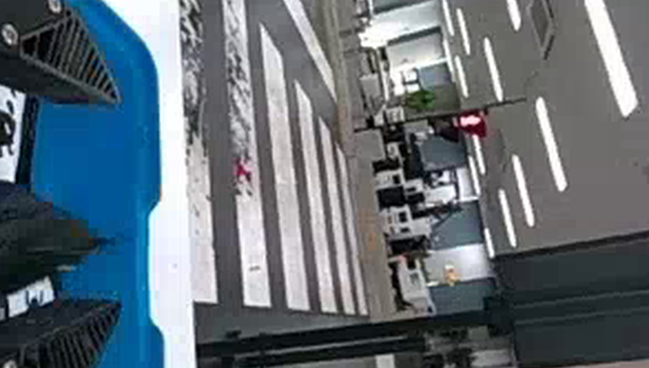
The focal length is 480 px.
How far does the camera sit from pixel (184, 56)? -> About 235.9 centimetres from the camera.
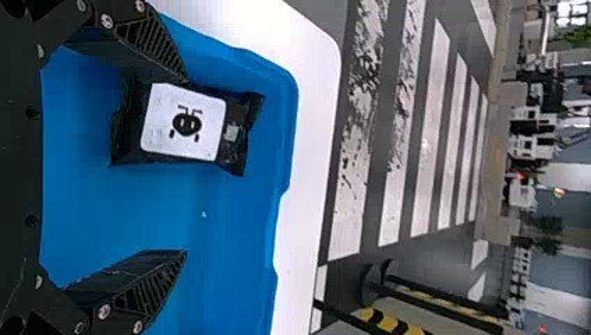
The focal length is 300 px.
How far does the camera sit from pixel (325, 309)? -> About 164.0 centimetres from the camera.
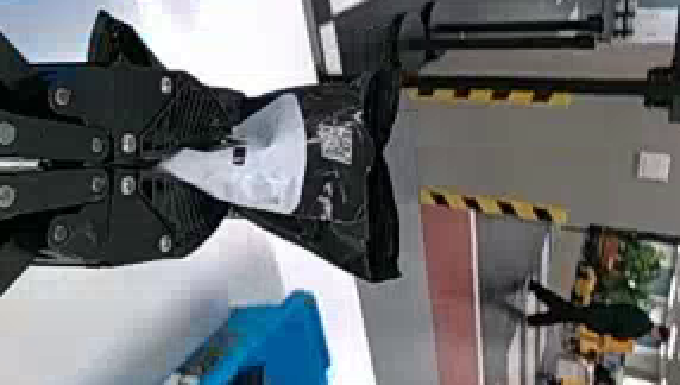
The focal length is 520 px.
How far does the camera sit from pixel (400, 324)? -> About 292.4 centimetres from the camera.
